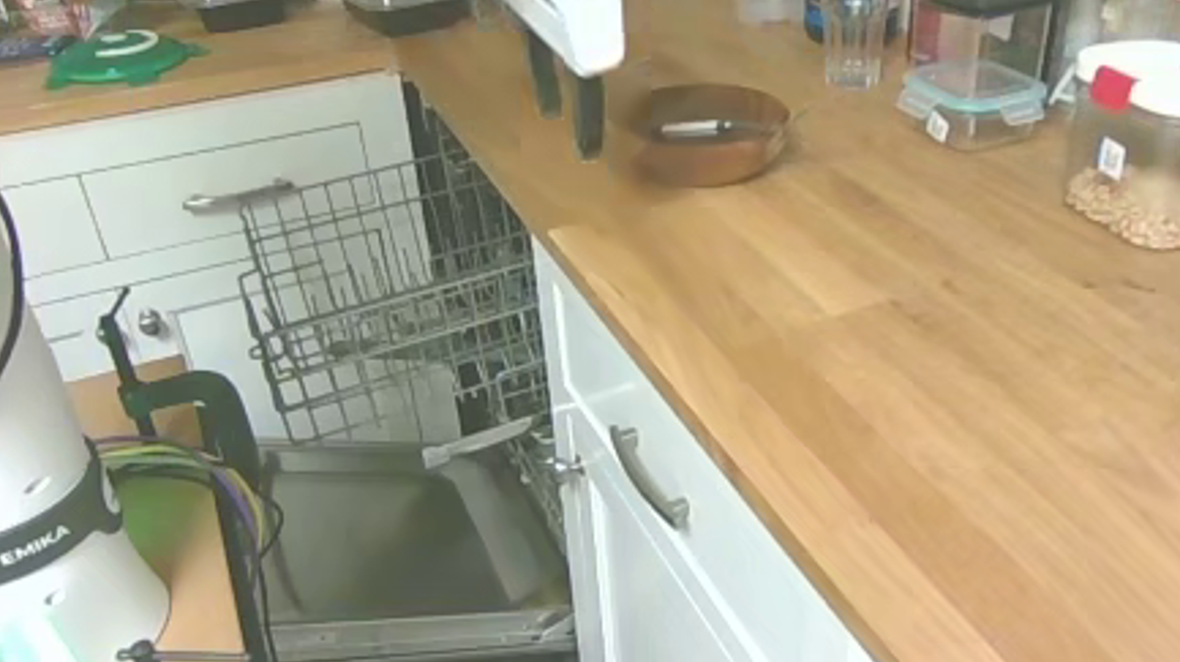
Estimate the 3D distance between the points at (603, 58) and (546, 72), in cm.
15.7
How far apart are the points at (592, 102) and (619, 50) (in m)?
0.075
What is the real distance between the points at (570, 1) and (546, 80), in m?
0.182
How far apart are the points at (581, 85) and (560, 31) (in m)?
0.052
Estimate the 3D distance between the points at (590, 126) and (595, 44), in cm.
10.3
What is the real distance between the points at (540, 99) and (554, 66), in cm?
3.2
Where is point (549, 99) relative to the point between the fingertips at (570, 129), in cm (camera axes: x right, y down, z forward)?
-2.2, -2.9, 2.1
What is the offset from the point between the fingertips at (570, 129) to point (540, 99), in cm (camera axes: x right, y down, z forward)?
-2.9, -2.8, 1.7
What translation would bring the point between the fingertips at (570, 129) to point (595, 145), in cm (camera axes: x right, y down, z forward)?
2.6, 1.8, -3.7
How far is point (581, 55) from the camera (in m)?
0.764
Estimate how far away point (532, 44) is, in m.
0.895
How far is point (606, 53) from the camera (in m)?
0.773
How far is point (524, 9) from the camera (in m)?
0.849
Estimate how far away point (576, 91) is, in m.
0.824
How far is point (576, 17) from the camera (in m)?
0.750
